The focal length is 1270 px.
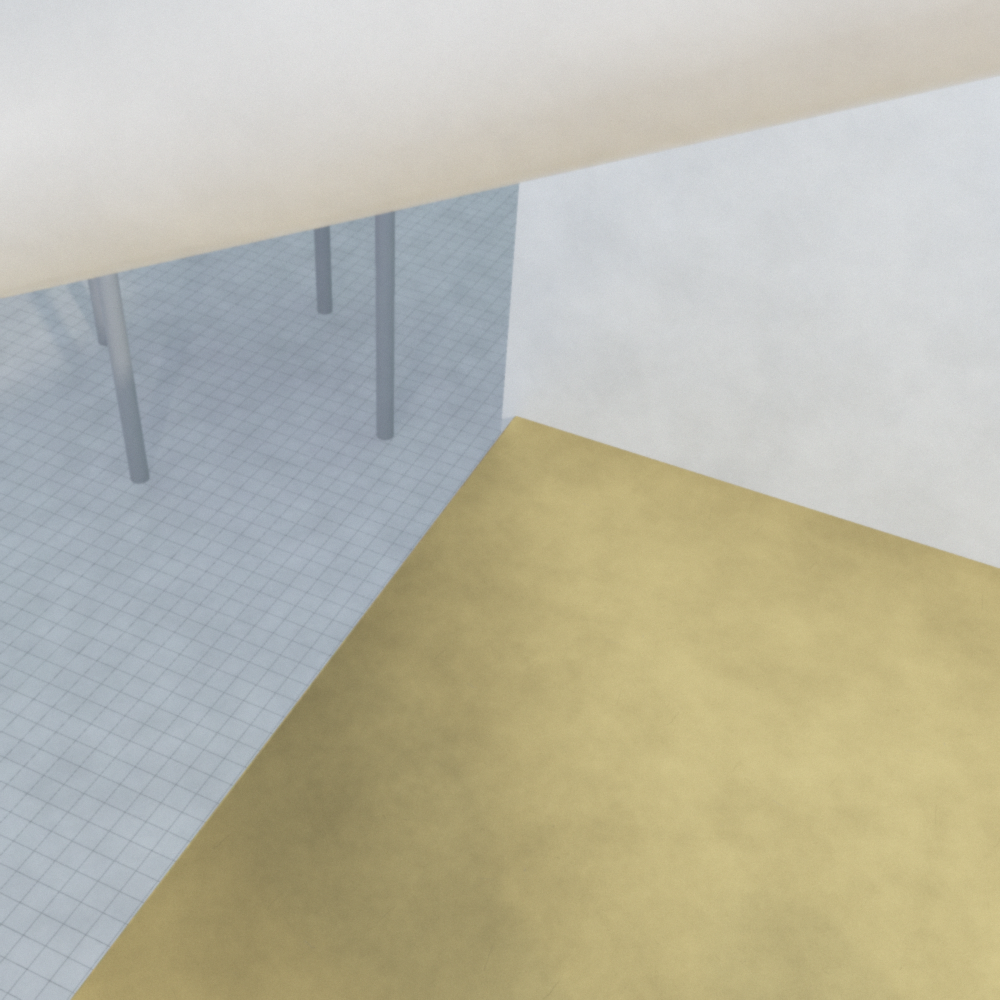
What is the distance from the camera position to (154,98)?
207 millimetres

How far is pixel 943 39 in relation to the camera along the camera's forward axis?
15.8 cm

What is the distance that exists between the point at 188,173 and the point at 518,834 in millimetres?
541

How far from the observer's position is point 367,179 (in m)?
0.207

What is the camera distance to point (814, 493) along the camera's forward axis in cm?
91.6

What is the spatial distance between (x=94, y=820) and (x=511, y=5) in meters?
1.410

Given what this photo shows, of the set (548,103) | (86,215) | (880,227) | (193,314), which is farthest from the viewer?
(193,314)

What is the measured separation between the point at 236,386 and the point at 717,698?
4.758 feet

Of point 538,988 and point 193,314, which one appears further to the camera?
point 193,314

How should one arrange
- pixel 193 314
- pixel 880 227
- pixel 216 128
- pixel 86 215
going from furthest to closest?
pixel 193 314, pixel 880 227, pixel 86 215, pixel 216 128

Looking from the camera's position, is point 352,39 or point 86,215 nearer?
point 352,39

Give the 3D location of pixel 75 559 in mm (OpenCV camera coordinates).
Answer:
(-587, 82, 1750)

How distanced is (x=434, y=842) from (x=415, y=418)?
4.568 feet

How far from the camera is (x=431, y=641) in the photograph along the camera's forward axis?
0.803 m

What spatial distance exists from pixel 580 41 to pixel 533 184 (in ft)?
2.325

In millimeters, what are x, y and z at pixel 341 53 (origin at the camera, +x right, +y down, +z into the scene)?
(-23, -66, 187)

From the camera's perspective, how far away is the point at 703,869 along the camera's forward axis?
2.253ft

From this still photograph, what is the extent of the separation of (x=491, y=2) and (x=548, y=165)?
0.105ft

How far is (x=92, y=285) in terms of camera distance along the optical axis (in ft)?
6.788

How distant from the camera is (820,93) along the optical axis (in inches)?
6.76

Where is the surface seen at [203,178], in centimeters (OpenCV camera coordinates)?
(-5.0, -5.5, 21.5)

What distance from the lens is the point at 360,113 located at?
193 millimetres

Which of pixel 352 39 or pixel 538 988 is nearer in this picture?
pixel 352 39
